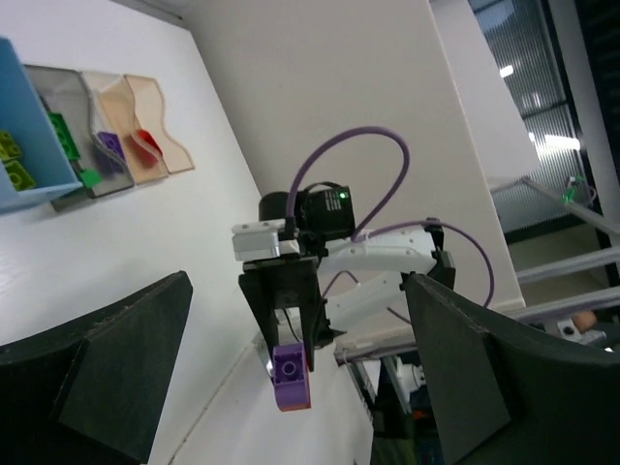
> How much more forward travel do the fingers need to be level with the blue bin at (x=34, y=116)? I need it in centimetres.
Looks like 28.1 centimetres.
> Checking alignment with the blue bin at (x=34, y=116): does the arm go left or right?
The blue bin at (x=34, y=116)? left.
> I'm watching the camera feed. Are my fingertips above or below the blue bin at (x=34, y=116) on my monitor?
In the 2D image, the fingertips are below the blue bin at (x=34, y=116).
